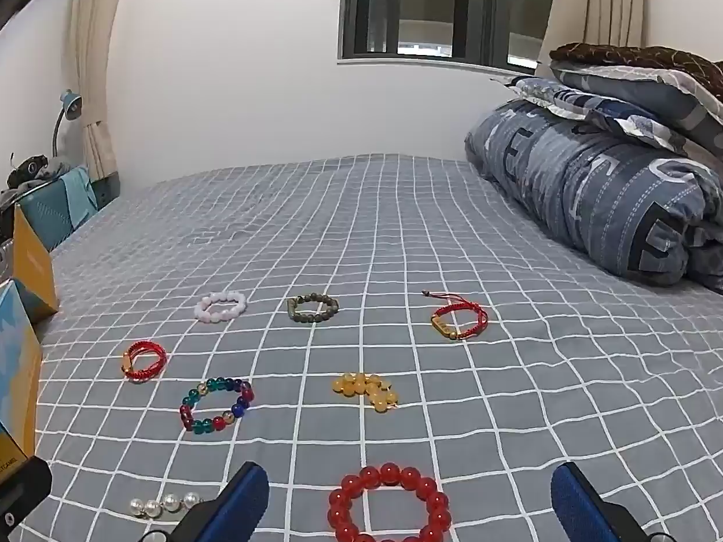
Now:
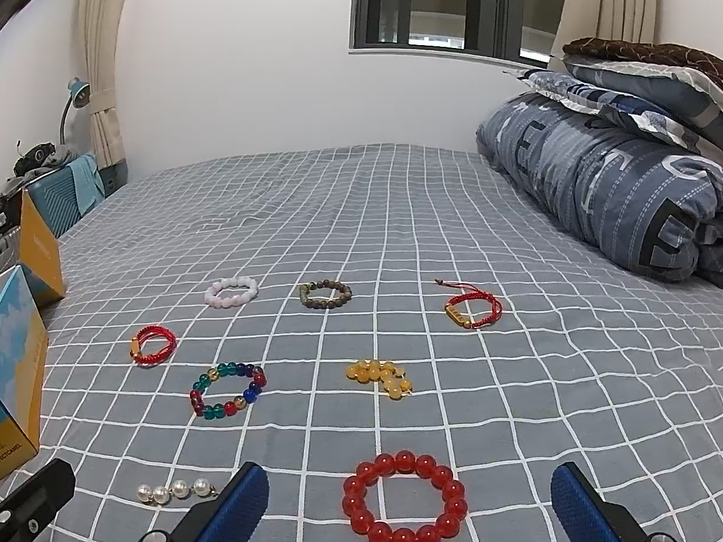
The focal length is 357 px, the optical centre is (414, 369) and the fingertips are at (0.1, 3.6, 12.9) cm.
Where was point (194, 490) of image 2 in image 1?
[184, 504]
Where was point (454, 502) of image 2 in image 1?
[437, 513]
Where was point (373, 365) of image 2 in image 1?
[359, 379]
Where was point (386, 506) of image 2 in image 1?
[371, 518]
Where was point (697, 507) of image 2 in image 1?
[686, 513]
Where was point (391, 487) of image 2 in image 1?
[376, 499]
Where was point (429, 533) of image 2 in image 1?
out of view
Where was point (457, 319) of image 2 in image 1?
[442, 330]
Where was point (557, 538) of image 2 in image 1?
out of view
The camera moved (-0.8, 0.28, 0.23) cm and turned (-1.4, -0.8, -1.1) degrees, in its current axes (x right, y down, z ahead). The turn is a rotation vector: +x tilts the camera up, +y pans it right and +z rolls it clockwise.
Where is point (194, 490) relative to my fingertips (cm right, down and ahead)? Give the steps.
Match in image 1: (184, 504)
Lens distortion: too large to triangulate
Estimated depth ~ 18.6 cm
Right of the camera ~ -14.0 cm
Down from the camera ~ 7.7 cm
Offset = (right, down, depth) - fingertips = (-14.0, 7.7, 18.6) - (0.1, 3.6, 12.9) = (-14.1, 4.1, 5.7) cm
Between the fingers? no
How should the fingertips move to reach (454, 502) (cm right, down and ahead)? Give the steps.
Match in image 1: (437, 513)
Lens distortion: small
With the camera's turn undone = (437, 513) rotated by (1.4, 0.8, 1.1) degrees = (439, 504)
Parallax in x = 439 - 454 = -15 px
Pixels from centre = 439 - 414 = 25 px
Depth = (focal length * move right - pixels from centre * move ahead) / parallax = (357 * (-0.8) - 25 * 0.23) / (-15) = (-285.6 - 5.75) / (-15) = -291.35 / (-15) = 19.4 cm
Right of the camera ~ 2.3 cm
Down from the camera ~ 7.7 cm
Offset = (right, down, depth) - fingertips = (2.3, 7.7, 19.4) - (0.1, 3.6, 12.9) = (2.2, 4.1, 6.5) cm
Between the fingers? no
